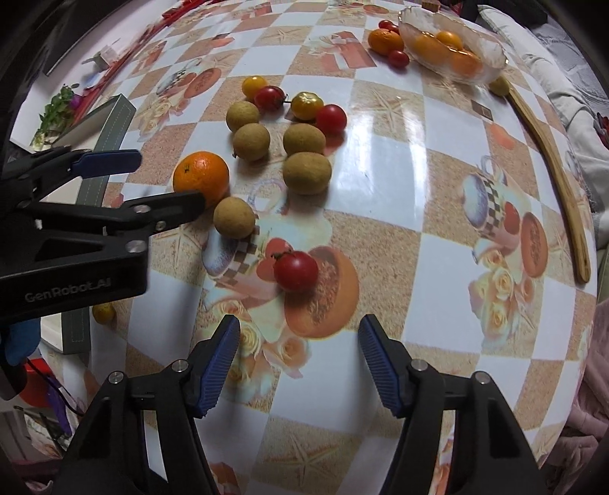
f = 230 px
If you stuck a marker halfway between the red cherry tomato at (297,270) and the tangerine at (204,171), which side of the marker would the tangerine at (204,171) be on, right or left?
left
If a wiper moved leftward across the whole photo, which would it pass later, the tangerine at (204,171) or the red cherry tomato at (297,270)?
the tangerine
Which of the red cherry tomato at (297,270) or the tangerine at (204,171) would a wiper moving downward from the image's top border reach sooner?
the tangerine
